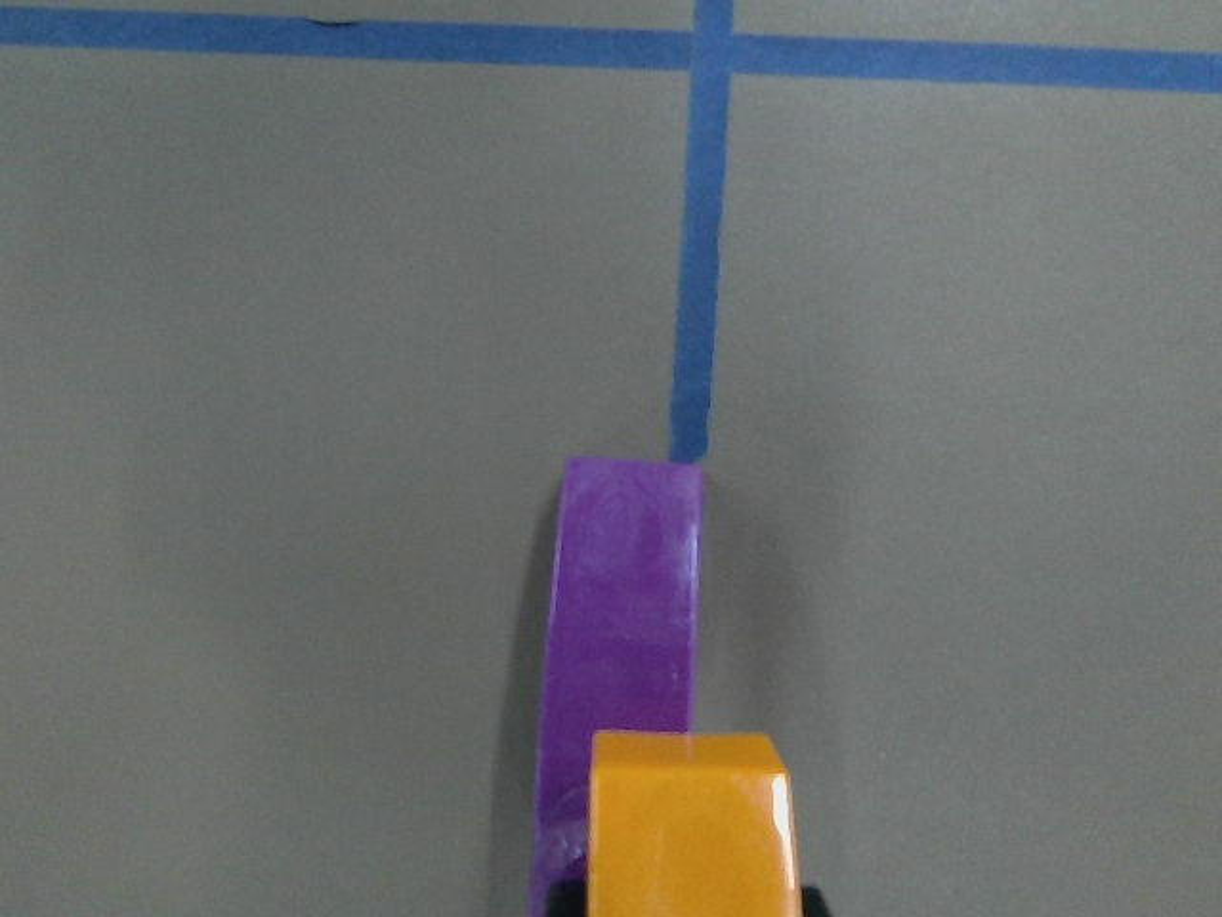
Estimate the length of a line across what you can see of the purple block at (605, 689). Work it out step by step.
Physical size ≈ 3.0 cm
Edges: (545, 685), (691, 696)
Apparent size = √((691 - 545)² + (696 - 685)²) = 146 px
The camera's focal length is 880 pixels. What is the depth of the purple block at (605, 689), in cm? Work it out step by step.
Depth = focal length · physical size / apparent size = 880 · 3.0 / 146 = 18.1 cm
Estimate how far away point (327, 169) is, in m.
0.226
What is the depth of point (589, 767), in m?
0.179
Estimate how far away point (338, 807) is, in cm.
22.0
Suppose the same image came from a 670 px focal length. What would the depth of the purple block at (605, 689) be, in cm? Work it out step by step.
Depth = focal length · physical size / apparent size = 670 · 3.0 / 146 = 13.8 cm
